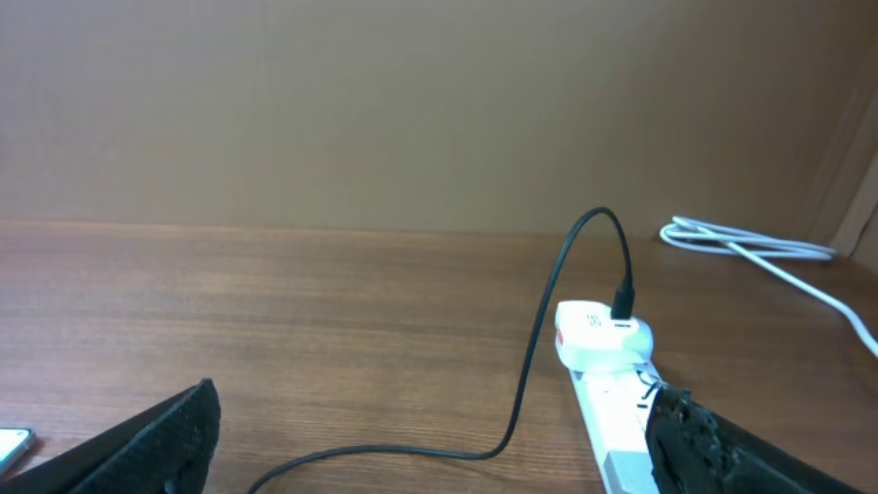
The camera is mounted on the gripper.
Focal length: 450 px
tell me up or down in the wrist image to point at the phone located at 25,438
(A) down
(B) up
-> (A) down
How far ahead of your fingertips is the phone located at 25,438, counting only the way the gripper faces?
(A) 49 mm
(B) 143 mm
(C) 83 mm
-> (B) 143 mm
Align with the phone located at 25,438: left or right?
(A) left
(B) right
-> (A) left
